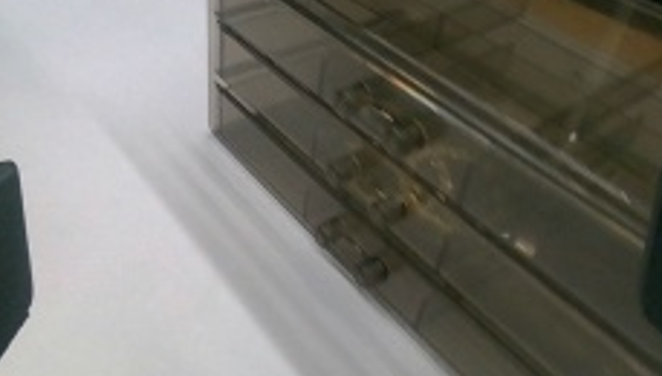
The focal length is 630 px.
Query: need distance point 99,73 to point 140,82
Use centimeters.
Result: 2.7 cm
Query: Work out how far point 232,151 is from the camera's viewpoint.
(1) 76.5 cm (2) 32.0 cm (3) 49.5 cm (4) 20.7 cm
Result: 2
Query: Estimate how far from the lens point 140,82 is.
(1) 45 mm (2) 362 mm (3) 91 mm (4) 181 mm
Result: 2
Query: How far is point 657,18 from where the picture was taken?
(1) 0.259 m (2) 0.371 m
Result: 1
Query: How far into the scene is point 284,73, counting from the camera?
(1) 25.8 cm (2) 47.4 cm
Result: 1
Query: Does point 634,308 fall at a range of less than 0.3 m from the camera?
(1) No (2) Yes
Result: 2
